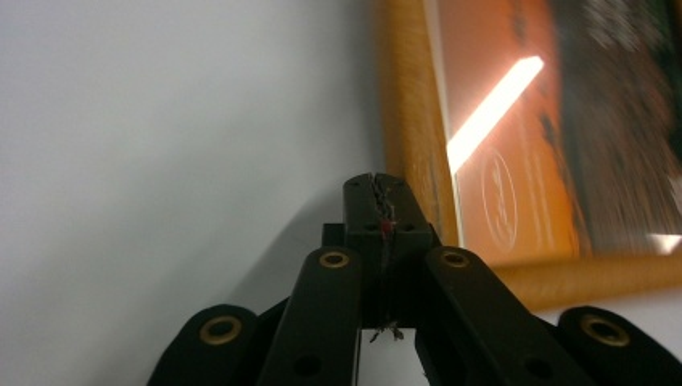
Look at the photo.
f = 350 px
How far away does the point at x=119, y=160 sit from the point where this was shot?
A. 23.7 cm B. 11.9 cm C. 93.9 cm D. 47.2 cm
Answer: B
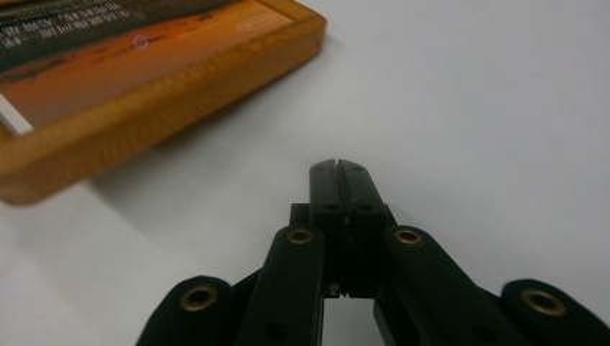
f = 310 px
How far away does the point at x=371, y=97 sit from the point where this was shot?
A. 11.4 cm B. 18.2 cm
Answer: B
